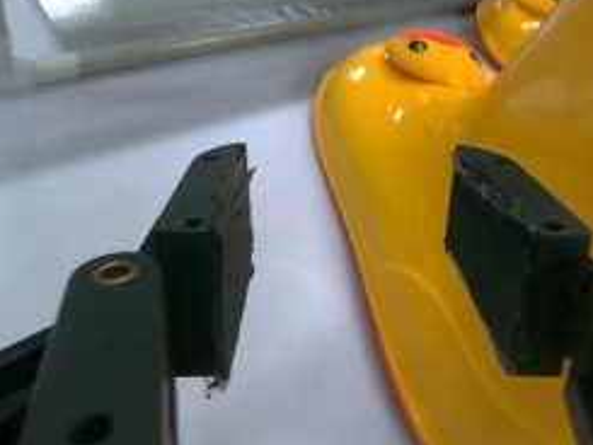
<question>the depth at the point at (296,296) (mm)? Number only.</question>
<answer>199</answer>
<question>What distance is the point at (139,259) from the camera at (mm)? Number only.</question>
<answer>78</answer>
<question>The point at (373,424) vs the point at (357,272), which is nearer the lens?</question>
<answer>point at (373,424)</answer>
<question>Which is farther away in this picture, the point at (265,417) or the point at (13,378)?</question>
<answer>point at (265,417)</answer>
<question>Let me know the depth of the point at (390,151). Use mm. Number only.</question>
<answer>205</answer>
